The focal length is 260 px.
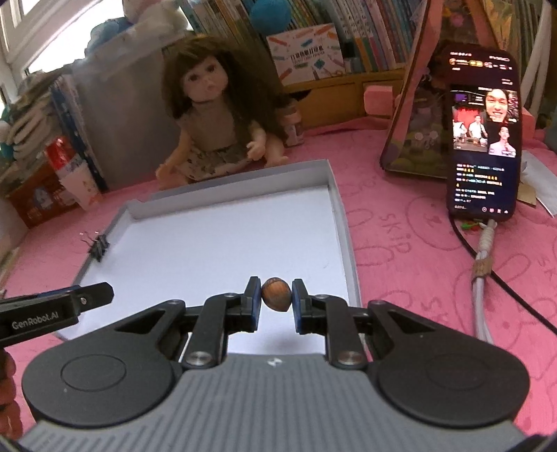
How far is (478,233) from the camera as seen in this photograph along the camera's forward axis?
194 millimetres

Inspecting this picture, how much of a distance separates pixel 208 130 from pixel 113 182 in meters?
0.287

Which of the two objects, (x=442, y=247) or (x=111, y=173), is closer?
(x=442, y=247)

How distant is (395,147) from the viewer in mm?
269

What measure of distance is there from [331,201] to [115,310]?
27.0cm

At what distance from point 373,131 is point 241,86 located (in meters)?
0.226

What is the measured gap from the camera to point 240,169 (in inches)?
15.39

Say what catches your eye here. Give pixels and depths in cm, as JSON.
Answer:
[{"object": "lit phone", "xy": [484, 135], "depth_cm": 17.1}, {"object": "small brown nut", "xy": [275, 294], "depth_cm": 12.6}, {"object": "black binder clip", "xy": [99, 244], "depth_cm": 28.3}, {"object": "white floor", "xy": [345, 223], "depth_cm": 20.8}, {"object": "doll", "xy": [209, 118], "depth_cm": 36.1}]

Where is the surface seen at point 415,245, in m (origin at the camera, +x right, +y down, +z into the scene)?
(0.127, 0.022, 0.211)

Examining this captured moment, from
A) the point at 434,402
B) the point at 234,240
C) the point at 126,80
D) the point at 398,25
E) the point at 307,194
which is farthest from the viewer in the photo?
the point at 126,80

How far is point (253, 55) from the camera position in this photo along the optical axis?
334 mm

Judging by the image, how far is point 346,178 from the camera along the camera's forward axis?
31.4cm

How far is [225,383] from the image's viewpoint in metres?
0.048

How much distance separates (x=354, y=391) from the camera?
0.145ft

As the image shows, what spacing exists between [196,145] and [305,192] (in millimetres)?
215

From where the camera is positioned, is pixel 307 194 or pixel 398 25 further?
pixel 398 25

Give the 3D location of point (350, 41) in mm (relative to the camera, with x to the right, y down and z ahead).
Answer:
(126, -306, 350)

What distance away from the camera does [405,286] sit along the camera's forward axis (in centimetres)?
18.6
